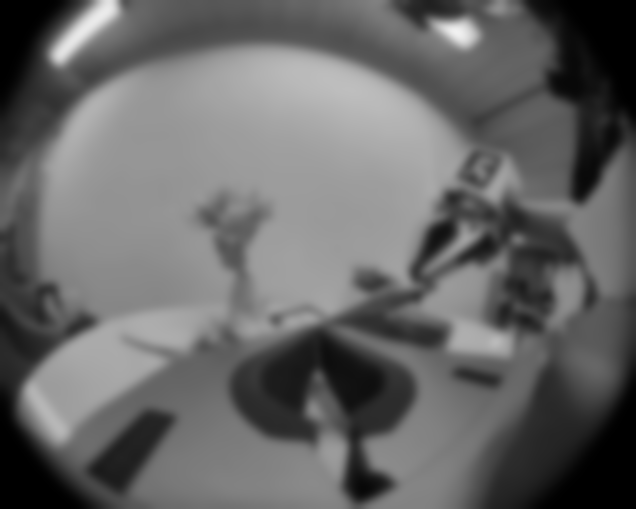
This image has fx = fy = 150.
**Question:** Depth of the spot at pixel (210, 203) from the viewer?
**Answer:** 204 millimetres.

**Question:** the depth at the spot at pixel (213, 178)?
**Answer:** 447 millimetres.

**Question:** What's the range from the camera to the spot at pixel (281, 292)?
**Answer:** 512 millimetres.

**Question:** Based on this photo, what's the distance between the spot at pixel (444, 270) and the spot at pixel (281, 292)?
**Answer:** 473 millimetres.

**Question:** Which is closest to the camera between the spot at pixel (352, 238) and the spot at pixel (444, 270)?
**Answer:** The spot at pixel (444, 270).

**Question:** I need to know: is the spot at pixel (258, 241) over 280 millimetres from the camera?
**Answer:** Yep.

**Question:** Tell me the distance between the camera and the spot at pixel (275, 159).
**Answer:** 490 millimetres.

